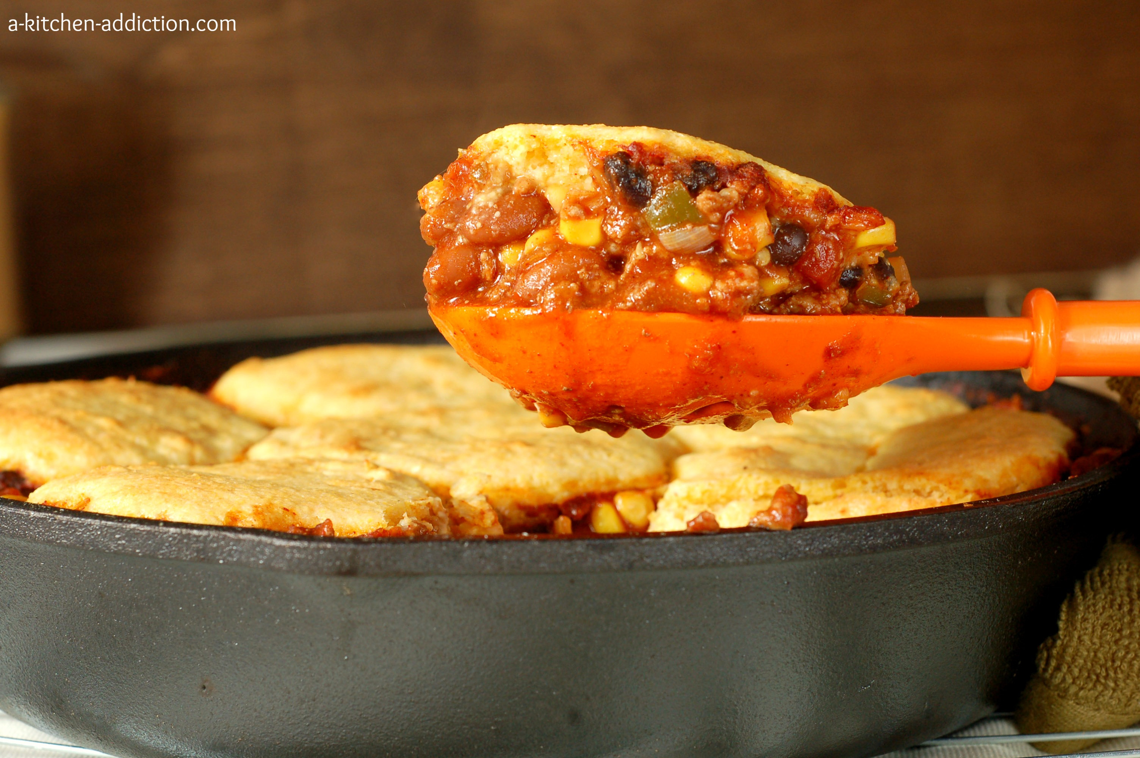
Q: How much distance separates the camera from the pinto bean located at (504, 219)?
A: about 25.0 centimetres
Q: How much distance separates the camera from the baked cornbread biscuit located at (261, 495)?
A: about 26.5 centimetres
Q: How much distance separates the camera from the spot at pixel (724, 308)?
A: about 24.4 centimetres
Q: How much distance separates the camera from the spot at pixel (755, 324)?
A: about 24.7 centimetres
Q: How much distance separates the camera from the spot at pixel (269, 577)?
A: about 23.1 centimetres
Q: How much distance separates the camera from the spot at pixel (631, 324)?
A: about 24.6 centimetres
